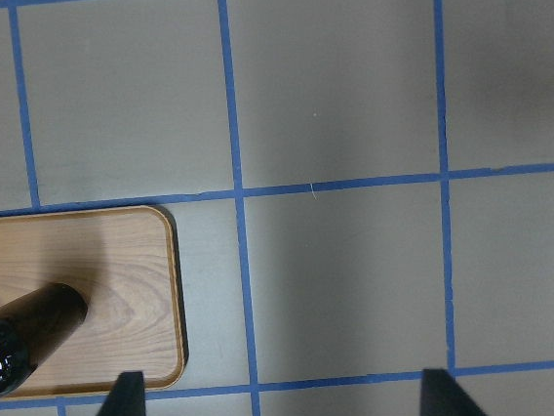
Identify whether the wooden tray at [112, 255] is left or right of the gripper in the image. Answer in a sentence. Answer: To center on the wooden tray at [112, 255], the arm must translate left.
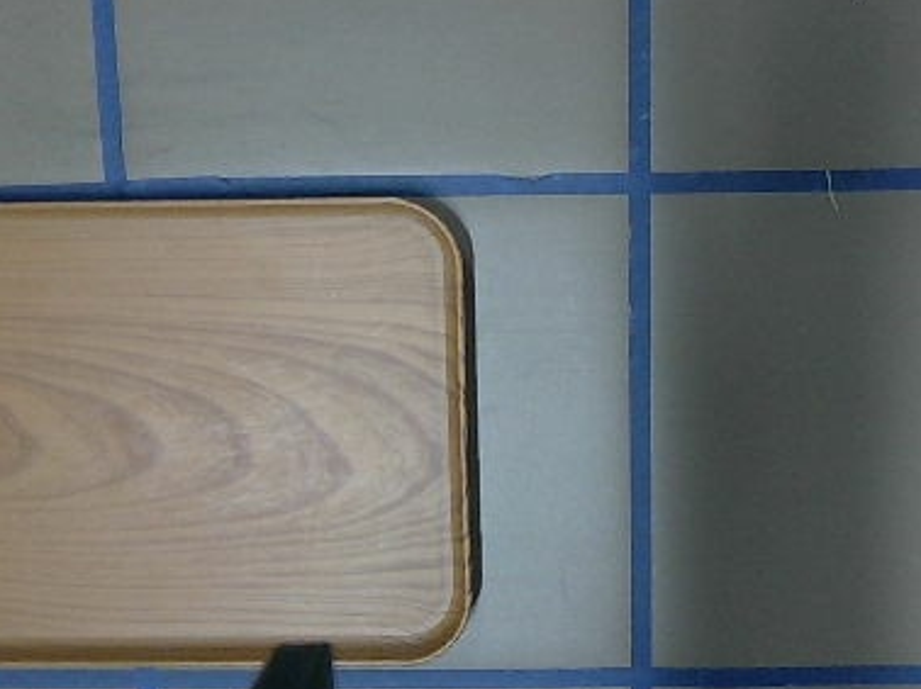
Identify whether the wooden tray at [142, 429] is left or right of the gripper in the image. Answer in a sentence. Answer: To center on the wooden tray at [142, 429], the arm must translate left.
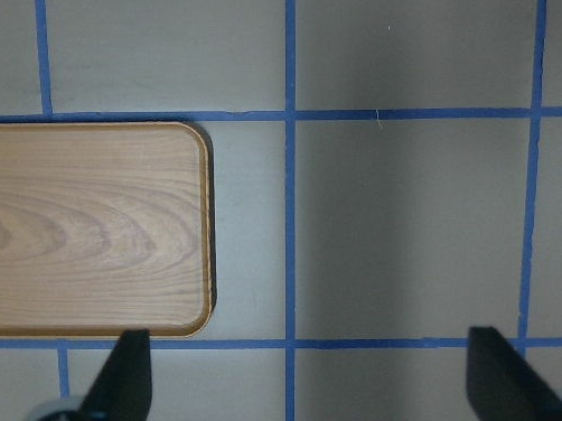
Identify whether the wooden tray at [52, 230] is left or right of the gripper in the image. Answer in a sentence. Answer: To center on the wooden tray at [52, 230], the arm must translate left.
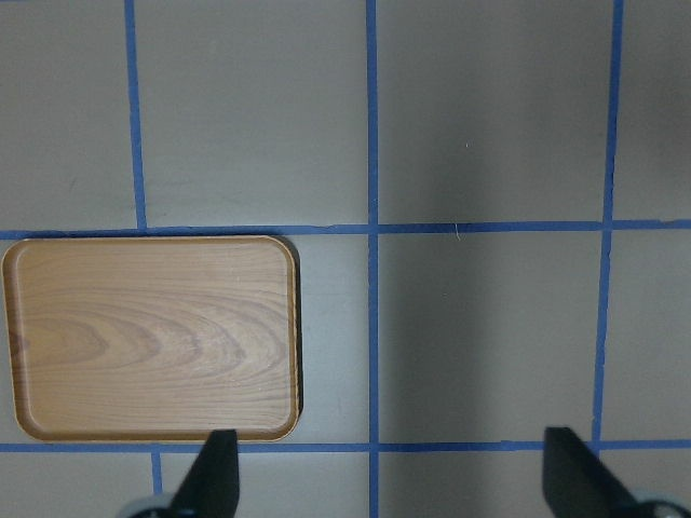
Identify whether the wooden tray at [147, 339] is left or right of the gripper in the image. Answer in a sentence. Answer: To center on the wooden tray at [147, 339], the arm must translate left.
